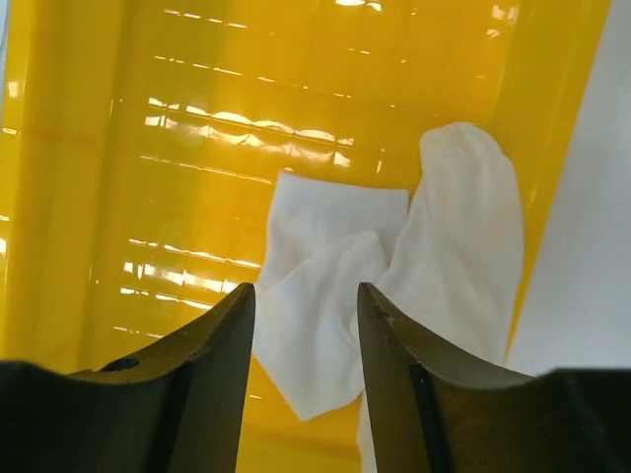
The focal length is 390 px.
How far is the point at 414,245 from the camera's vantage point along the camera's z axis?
217 millimetres

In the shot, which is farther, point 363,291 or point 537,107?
point 537,107

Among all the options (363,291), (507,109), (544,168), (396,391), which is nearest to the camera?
(396,391)

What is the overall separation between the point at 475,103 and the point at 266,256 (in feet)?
0.492

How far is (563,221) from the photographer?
0.770 feet

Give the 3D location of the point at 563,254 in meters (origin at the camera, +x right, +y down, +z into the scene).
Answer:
(0.154, 0.009, 0.238)

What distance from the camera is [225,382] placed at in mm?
92

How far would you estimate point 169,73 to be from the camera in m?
0.222

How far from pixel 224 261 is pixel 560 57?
203 mm

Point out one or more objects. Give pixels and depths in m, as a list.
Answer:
- socks (454, 227): 0.206 m

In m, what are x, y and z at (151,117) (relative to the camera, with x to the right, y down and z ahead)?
(-0.096, -0.072, 0.225)

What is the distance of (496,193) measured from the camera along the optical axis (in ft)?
0.628

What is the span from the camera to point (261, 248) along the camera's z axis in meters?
0.236

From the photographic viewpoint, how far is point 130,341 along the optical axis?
9.77 inches

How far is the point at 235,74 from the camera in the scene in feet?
0.727

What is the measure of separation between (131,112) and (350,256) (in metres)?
0.152

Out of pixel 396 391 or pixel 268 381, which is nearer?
pixel 396 391

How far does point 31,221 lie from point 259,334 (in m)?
0.133
